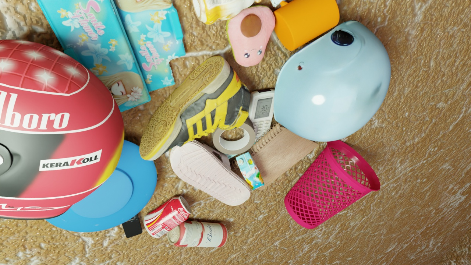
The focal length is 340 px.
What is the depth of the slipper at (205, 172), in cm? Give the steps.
Edge pixels: (170, 150), (250, 194)
True span across the view ≈ 21.1 cm
Span in pixels = √((250 - 170)² + (194 - 150)²) = 91 px
Distance from the camera = focal length × true span / span in pixels = 340 × 21.1 / 91 = 78.8 cm
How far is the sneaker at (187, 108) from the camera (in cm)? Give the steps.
Edge pixels: (143, 159), (233, 69)
True span across the view ≈ 24.6 cm
Span in pixels = √((233 - 143)² + (159 - 69)²) = 127 px
Distance from the camera = focal length × true span / span in pixels = 340 × 24.6 / 127 = 65.9 cm
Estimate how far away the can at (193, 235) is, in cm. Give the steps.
Edge pixels: (166, 233), (227, 234)
True span across the view ≈ 16.5 cm
Span in pixels = √((227 - 166)² + (234 - 233)²) = 61 px
Distance from the camera = focal length × true span / span in pixels = 340 × 16.5 / 61 = 92.0 cm
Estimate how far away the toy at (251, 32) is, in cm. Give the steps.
Edge pixels: (251, 6), (251, 66)
True span across the view ≈ 10.7 cm
Span in pixels = 66 - 6 = 60 px
Distance from the camera = focal length × true span / span in pixels = 340 × 10.7 / 60 = 60.6 cm
